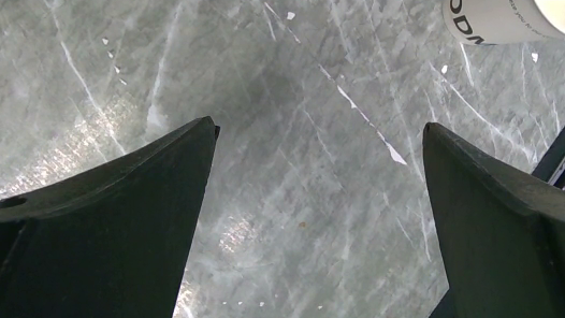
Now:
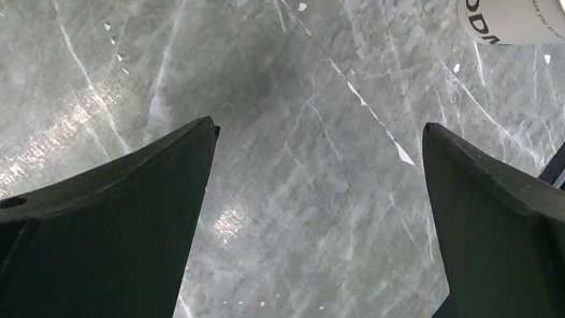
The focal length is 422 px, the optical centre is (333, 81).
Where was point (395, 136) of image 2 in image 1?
[386, 137]
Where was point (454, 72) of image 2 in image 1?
[442, 73]
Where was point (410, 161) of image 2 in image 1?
[403, 161]
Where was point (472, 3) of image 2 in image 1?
[455, 6]
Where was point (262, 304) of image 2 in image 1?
[261, 304]
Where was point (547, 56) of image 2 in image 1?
[534, 54]
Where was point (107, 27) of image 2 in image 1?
[105, 41]
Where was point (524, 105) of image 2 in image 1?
[514, 103]
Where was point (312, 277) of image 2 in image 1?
[309, 277]
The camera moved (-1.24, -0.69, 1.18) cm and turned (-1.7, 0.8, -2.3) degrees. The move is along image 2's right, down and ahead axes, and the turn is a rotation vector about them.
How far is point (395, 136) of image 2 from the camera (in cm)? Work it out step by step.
Same point in image 1: (386, 137)
Lens distortion: small
Without the rotation = (386, 137) rotated by (1.7, -0.8, 2.3) degrees = (378, 126)
Disparity in x = 378 - 395 = -17 px
Pixels from centre = 378 - 333 = 45 px
Depth = (focal length · move right - pixels from centre · move ahead) / disparity = (422 · (-1.24) - 45 · 1.18) / (-17) = (-523.28 - 53.1) / (-17) = -576.38 / (-17) = 33.9 cm
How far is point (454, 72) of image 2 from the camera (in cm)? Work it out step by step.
Same point in image 1: (442, 73)
Lens distortion: small
Without the rotation = (442, 73) rotated by (1.7, -0.8, 2.3) degrees = (436, 65)
Disparity in x = 436 - 454 = -18 px
Pixels from centre = 436 - 333 = 103 px
Depth = (focal length · move right - pixels from centre · move ahead) / disparity = (422 · (-1.24) - 103 · 1.18) / (-18) = (-523.28 - 121.54) / (-18) = -644.82 / (-18) = 35.8 cm
